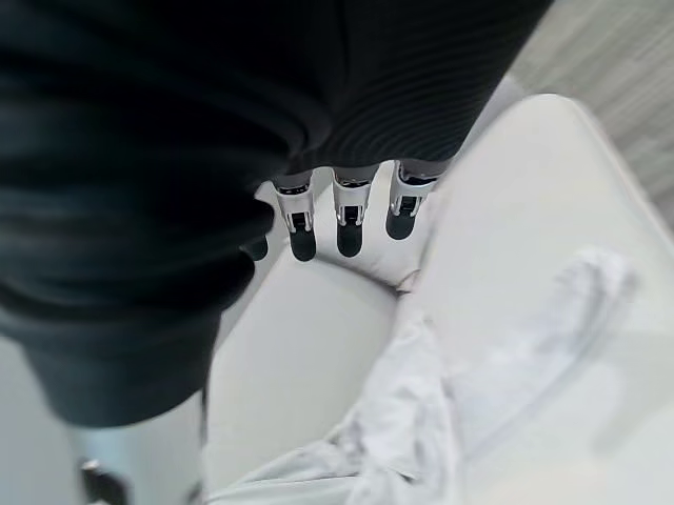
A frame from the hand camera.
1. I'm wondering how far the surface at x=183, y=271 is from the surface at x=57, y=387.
Around 34 mm.
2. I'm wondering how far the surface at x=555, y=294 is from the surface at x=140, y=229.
Around 425 mm.
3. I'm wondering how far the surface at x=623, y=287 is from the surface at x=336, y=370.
Around 425 mm.
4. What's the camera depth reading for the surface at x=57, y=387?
I'd estimate 64 mm.
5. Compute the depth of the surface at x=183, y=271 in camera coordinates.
Maybe 61 mm.
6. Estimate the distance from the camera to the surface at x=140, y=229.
The depth is 53 mm.
